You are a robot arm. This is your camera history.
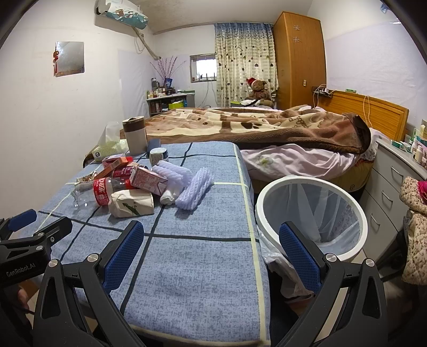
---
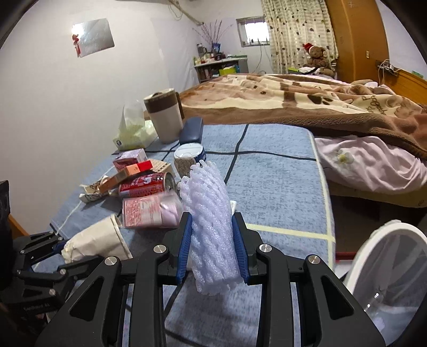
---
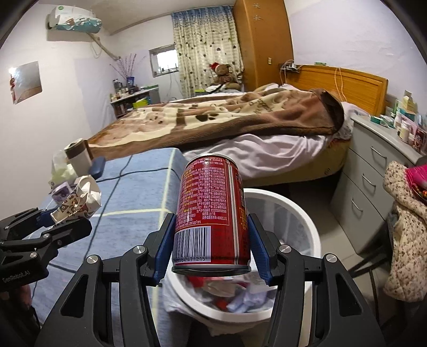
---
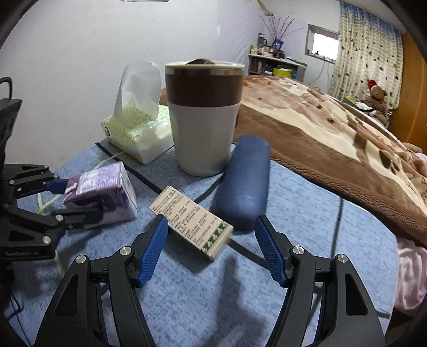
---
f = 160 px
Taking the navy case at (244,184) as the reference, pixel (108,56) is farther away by 502 mm.
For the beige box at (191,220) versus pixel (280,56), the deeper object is pixel (280,56).
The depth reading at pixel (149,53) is 900 mm.
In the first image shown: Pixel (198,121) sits 1181 mm from the camera.
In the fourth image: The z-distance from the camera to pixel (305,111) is 593 mm.
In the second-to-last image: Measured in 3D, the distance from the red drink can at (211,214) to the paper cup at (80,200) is 119 mm.
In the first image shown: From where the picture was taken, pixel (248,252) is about 206 mm away.
